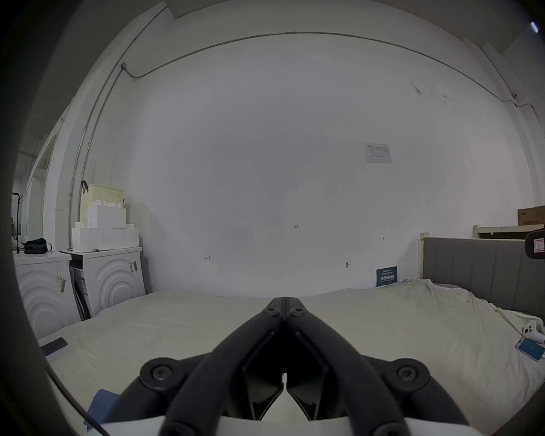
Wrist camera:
Query: Which of the two, pixel (366, 322) or pixel (287, 119), is further from the camera? Reply in plain English.
Result: Between pixel (366, 322) and pixel (287, 119), the object deeper in the scene is pixel (287, 119).
Query: What distance separates pixel (366, 322) from pixel (337, 170)? Reply in plain English.
Result: The segment joining pixel (366, 322) and pixel (337, 170) has a length of 0.96 meters.
Query: How far into the scene is pixel (271, 133), counting from the camera? Reply in plain English.
Result: Pixel (271, 133) is at a depth of 1.24 meters.
Query: How far off is pixel (271, 133) from pixel (292, 179)? Reply in plain English.
Result: In the real scene, pixel (292, 179) and pixel (271, 133) are separated by 0.41 meters, point to point.
Query: Please give distance of pixel (287, 119) from pixel (256, 243). Reply in plain English.
Result: The straight-line distance between pixel (287, 119) and pixel (256, 243) is 0.95 meters.
Query: Tell me the distance between the camera and pixel (337, 170). Reply in plain English.
Result: Relative to the camera, pixel (337, 170) sits at a depth of 1.17 meters.
Query: What distance is pixel (256, 243) from the camera at? Reply in plain English.
Result: Along the camera's viewing axis, pixel (256, 243) is 1.20 meters out.
